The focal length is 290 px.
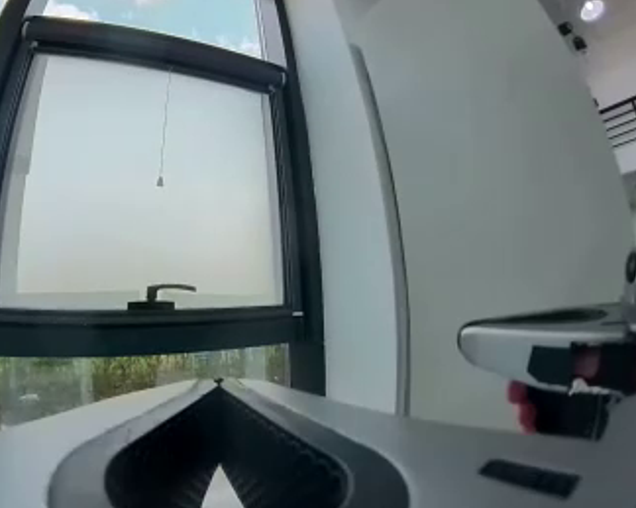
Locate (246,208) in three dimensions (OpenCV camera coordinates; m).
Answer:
(-0.211, -0.138, 0.874)

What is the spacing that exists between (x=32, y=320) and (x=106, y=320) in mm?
166

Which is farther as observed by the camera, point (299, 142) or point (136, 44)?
point (299, 142)

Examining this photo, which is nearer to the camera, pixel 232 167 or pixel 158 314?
pixel 158 314

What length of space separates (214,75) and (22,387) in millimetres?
1041

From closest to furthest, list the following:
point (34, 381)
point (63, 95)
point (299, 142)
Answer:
1. point (34, 381)
2. point (63, 95)
3. point (299, 142)

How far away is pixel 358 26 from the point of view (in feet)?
2.417

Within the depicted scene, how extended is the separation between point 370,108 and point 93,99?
75.9 cm

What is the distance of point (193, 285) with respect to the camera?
2.397 ft

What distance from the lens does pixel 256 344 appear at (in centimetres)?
76.1

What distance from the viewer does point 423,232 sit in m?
0.618

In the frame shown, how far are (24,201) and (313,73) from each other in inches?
37.02

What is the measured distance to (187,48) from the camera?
27.99 inches

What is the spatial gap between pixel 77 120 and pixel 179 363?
0.731 meters

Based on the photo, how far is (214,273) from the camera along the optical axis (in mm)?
776

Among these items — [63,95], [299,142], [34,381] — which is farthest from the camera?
[299,142]

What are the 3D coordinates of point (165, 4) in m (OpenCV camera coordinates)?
(-0.492, -0.953, 0.800)

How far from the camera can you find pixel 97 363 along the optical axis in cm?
55.6

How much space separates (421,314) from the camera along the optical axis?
61.0 cm

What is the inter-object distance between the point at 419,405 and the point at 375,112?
2.209 ft

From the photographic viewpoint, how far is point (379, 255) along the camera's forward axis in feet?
2.334

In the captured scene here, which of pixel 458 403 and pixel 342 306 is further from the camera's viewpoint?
pixel 342 306

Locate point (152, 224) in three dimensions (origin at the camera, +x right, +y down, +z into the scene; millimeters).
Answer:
(-421, -77, 677)
